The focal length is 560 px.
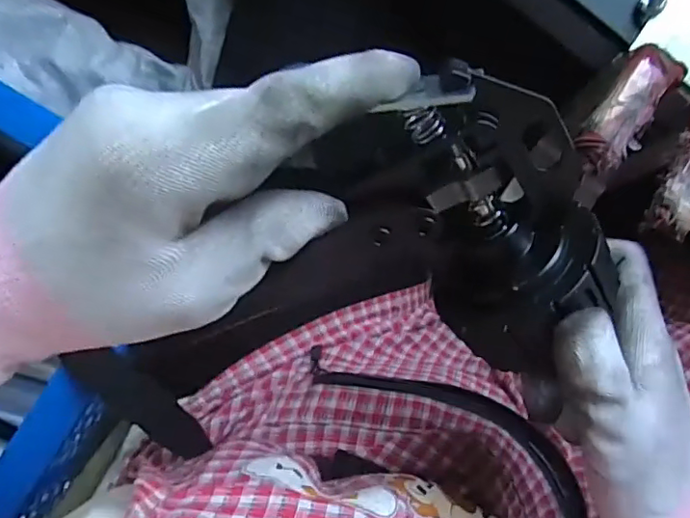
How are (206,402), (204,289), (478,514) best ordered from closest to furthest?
(204,289), (478,514), (206,402)

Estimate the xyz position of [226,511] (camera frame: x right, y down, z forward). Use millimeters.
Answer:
(-38, 85, 197)

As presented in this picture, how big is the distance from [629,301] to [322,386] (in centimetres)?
18.4

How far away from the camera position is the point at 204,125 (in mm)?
161

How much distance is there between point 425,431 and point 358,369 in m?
0.065

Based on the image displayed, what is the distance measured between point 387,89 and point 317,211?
0.045 m

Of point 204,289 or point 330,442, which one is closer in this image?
point 204,289

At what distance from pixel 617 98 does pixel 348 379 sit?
0.210m

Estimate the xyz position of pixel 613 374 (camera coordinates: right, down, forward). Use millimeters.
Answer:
(87, 38, 169)

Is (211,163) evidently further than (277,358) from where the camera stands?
No

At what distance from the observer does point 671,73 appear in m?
0.255

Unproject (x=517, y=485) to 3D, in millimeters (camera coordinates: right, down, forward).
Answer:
(99, 132, 309)

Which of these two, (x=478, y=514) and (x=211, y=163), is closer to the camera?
(x=211, y=163)

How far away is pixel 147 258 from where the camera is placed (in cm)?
17.2

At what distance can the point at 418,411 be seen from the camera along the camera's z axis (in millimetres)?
319

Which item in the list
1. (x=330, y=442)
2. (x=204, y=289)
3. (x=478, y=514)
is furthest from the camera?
(x=330, y=442)

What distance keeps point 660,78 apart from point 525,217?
0.135m

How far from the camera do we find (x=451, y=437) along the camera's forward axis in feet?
1.006

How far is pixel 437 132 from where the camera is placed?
0.572 feet

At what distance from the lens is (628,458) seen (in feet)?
0.569

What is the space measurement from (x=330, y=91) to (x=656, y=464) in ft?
0.535

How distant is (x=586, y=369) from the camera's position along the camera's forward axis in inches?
6.66

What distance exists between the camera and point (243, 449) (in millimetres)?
248
